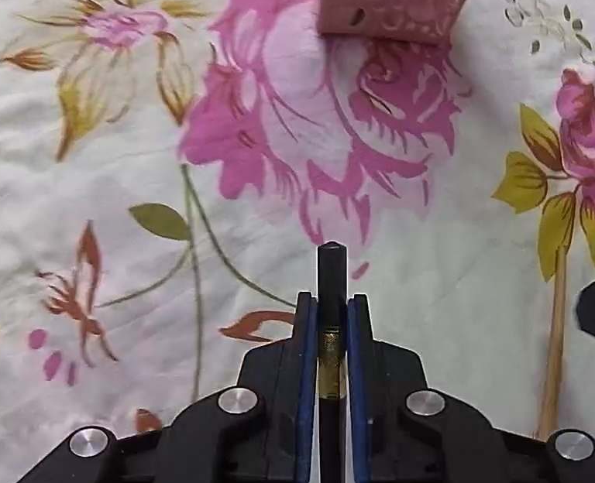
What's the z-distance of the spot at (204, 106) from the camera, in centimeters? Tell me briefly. The spot at (204, 106) sits 19.9 cm from the camera.
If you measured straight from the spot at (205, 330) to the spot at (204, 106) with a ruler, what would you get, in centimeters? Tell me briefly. Measured in 3D, the distance from the spot at (205, 330) to the spot at (204, 106) is 9.5 cm.
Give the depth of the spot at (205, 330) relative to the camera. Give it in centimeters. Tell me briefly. The distance between the lens and the spot at (205, 330) is 17.2 cm.
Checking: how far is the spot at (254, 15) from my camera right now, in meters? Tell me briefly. The spot at (254, 15) is at a depth of 0.216 m.
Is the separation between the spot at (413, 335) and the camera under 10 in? yes
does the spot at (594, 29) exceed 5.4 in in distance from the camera yes
